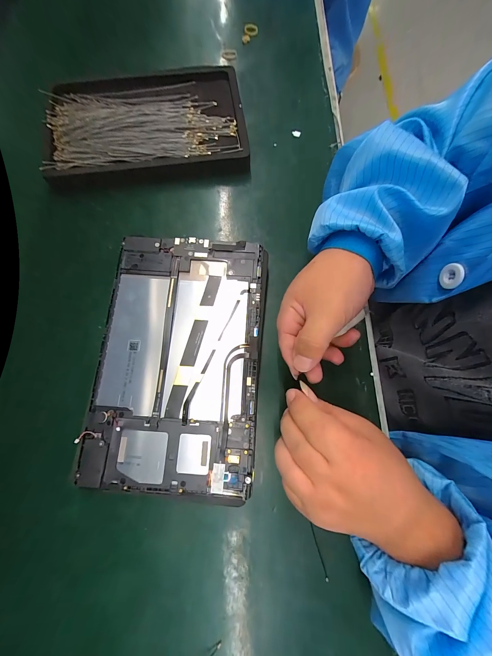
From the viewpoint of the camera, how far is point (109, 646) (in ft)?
0.670

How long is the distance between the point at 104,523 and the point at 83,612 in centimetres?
6.3

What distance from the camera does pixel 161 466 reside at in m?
0.218

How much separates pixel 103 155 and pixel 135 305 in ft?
0.673

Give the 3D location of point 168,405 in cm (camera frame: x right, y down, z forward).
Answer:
(-7.1, 7.1, 23.0)

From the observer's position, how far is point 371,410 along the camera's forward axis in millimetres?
253

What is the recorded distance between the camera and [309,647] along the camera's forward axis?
0.675 feet

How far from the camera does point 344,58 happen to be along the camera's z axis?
72.4 centimetres

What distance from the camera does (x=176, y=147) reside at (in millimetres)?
311

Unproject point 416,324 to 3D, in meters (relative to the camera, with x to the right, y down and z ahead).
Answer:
(0.174, -0.003, 0.256)

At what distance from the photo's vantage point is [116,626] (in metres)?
0.209

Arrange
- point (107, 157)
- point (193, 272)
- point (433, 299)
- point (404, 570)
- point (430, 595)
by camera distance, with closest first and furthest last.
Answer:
point (430, 595)
point (404, 570)
point (433, 299)
point (193, 272)
point (107, 157)

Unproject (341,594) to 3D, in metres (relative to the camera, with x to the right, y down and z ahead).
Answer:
(0.081, 0.224, 0.211)

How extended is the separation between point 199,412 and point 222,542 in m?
0.118

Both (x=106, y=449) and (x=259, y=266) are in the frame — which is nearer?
(x=106, y=449)

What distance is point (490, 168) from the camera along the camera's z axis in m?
0.169

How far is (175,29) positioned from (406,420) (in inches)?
29.90

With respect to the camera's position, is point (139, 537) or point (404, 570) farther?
point (139, 537)

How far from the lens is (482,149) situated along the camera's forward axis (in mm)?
176

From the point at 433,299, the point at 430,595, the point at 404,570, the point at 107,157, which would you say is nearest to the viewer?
the point at 430,595

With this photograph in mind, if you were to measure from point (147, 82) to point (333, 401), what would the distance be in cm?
46.4

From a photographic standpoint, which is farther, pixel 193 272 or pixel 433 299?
pixel 193 272

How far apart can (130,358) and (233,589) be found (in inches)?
8.78
